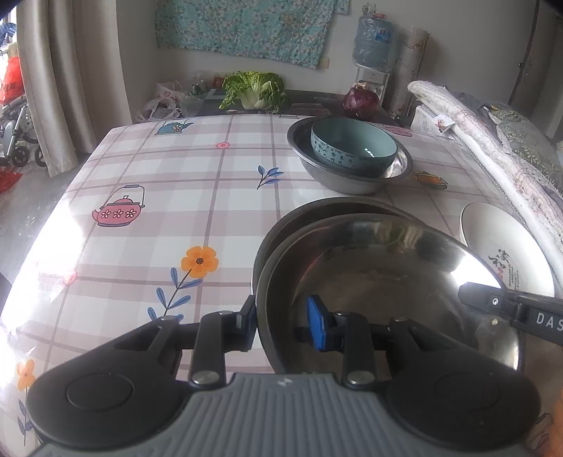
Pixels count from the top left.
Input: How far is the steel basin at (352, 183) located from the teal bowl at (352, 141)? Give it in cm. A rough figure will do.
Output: From the steel basin at (352, 183) to the teal bowl at (352, 141) it is 11 cm.
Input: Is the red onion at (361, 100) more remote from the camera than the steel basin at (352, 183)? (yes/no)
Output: Yes.
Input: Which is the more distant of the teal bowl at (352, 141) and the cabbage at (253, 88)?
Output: Seen from the camera, of the teal bowl at (352, 141) and the cabbage at (253, 88) the further one is the cabbage.
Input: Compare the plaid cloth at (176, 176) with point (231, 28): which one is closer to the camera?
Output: Of the plaid cloth at (176, 176) and point (231, 28), nearest the camera position is the plaid cloth at (176, 176).
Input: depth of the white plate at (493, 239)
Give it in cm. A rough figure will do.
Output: The white plate at (493, 239) appears at a camera distance of 29 cm.
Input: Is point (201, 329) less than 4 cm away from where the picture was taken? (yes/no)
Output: No.
